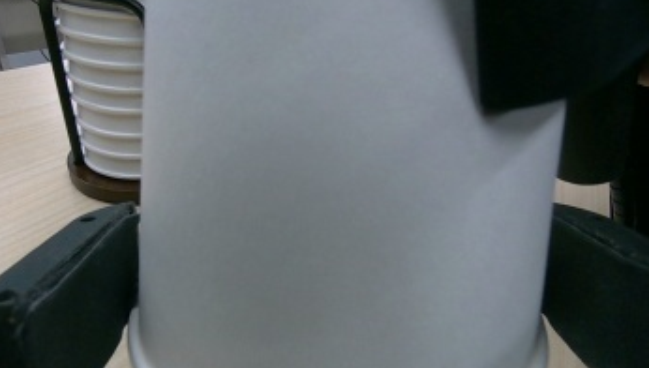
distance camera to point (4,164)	28.8 centimetres
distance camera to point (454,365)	6.5 centimetres
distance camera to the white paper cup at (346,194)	5.5 centimetres
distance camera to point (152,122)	6.5 centimetres
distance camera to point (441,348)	6.4 centimetres
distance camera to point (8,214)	24.2 centimetres
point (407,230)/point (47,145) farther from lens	point (47,145)
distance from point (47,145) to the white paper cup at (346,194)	34.8 centimetres
